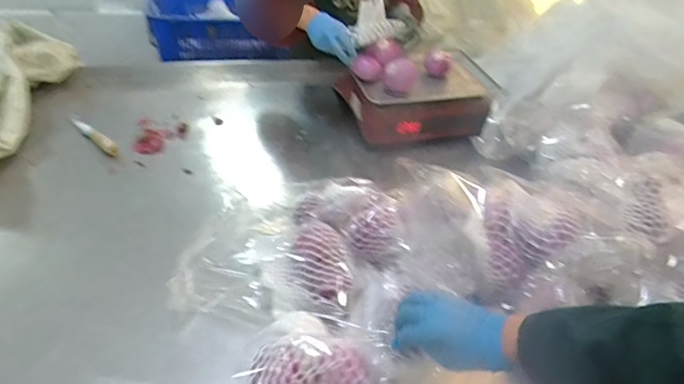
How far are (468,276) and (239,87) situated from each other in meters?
0.887

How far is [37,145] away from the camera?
3.197ft

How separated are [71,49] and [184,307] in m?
0.829

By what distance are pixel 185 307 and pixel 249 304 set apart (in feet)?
0.307

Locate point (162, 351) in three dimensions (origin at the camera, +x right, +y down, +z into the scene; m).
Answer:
(-0.245, 0.217, 0.640)

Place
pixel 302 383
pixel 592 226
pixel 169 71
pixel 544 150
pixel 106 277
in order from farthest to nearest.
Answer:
pixel 169 71 > pixel 544 150 > pixel 106 277 > pixel 592 226 > pixel 302 383

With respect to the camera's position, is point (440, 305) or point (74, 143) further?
point (74, 143)

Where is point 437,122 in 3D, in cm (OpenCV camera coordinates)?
(21.3, -15.5, 104.8)

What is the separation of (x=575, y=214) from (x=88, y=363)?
0.688 m

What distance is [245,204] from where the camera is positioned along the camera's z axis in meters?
0.857

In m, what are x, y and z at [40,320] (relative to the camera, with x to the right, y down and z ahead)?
(-0.425, 0.181, 0.661)

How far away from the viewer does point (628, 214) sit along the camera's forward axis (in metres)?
0.672

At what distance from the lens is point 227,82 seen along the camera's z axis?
1.292 metres

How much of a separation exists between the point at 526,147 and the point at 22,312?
0.938 meters

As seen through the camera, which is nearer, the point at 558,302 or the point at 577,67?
the point at 558,302

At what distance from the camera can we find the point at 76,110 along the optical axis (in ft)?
3.613

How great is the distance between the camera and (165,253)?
784mm

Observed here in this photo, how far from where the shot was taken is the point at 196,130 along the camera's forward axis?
1.071 meters

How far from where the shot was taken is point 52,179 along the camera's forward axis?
2.996 feet

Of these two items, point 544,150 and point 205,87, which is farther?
point 205,87

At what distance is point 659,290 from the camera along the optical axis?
655 mm

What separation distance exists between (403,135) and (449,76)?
22.3cm

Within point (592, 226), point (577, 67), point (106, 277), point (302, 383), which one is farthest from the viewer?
point (577, 67)
